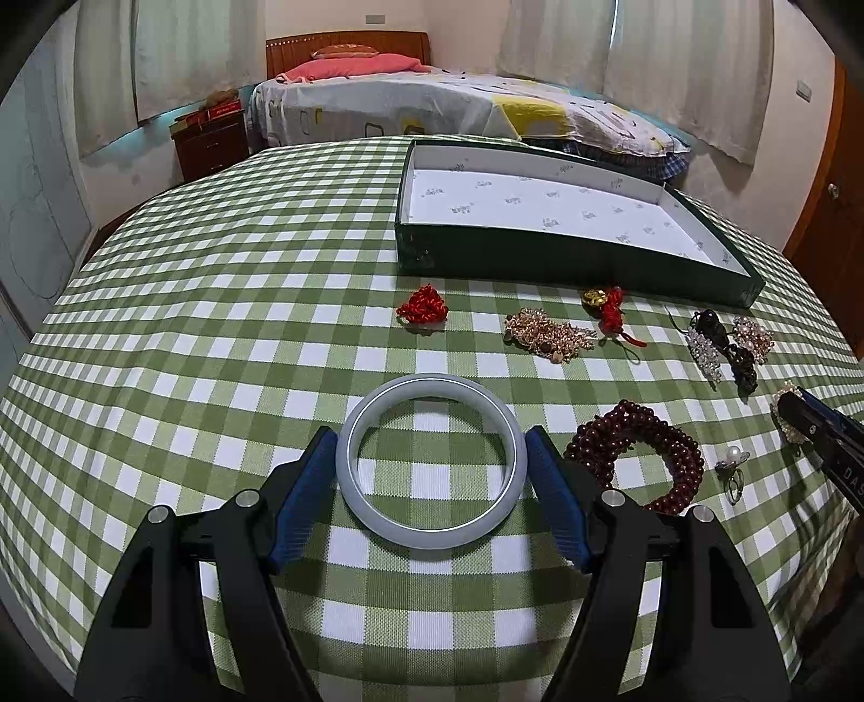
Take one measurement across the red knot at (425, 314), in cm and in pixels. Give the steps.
Actual size ≈ 2.3 cm
Opposite edges: (409, 297), (439, 329)
Size in the image = √((439 − 409)² + (329 − 297)²) = 44 px
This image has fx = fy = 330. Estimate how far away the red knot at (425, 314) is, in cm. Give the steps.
Distance from the camera = focal length × actual size / size in the image = 330 × 2.3 / 44 = 17.2 cm
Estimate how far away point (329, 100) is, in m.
0.860
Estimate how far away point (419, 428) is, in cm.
13.5
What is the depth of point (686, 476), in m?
0.111
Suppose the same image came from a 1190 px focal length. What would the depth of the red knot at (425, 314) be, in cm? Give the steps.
Distance from the camera = focal length × actual size / size in the image = 1190 × 2.3 / 44 = 62.2 cm
